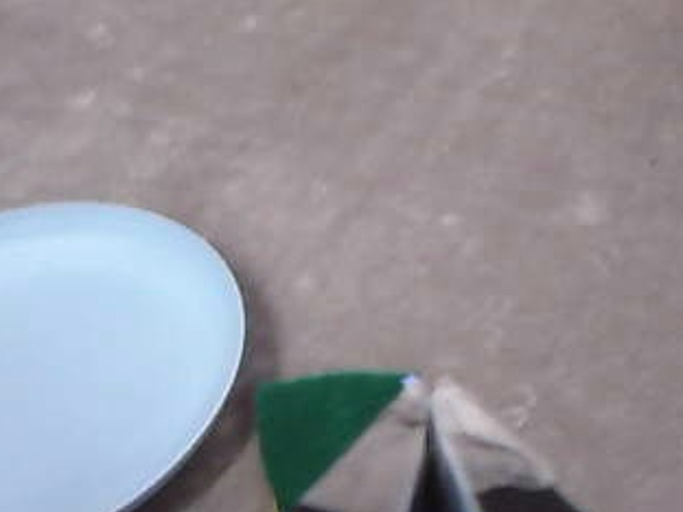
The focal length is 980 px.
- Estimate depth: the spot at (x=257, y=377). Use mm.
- approximately 456 millimeters
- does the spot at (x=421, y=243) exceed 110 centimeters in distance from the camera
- no
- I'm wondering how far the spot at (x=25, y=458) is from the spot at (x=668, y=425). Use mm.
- approximately 270 millimeters
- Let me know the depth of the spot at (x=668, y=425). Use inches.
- approximately 16.3 inches
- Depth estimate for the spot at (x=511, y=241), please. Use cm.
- approximately 50.4 centimeters
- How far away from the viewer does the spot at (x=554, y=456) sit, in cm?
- approximately 41.0 centimeters
